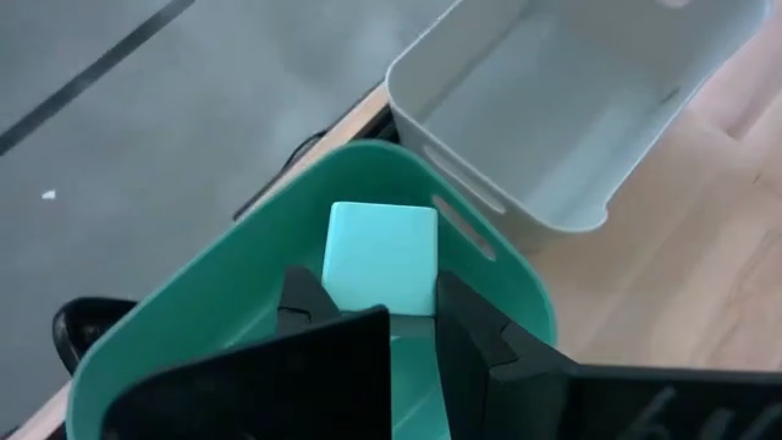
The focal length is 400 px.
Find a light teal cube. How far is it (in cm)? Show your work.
Position in the image: (381, 259)
Endpoints: (323, 268), (437, 275)
Apparent size = sqrt((437 - 323)^2 + (275 - 268)^2) = 114 px
Actual size ≈ 2.8 cm
Distance = focal length * actual size / apparent size = 400 * 2.8 / 114 = 9.8 cm
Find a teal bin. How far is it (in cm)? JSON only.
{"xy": [183, 319], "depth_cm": 21.2}
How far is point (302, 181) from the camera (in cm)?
20.1
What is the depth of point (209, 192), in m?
1.27
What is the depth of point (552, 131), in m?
0.28
